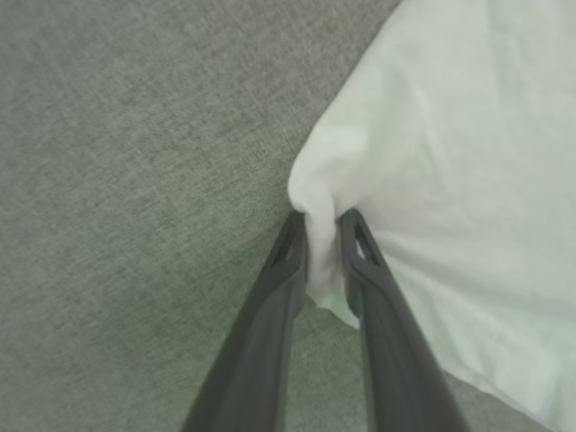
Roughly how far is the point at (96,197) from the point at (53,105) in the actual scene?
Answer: 2.6 cm.
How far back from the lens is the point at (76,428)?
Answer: 11.9 cm.
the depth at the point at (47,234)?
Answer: 9.5 cm.
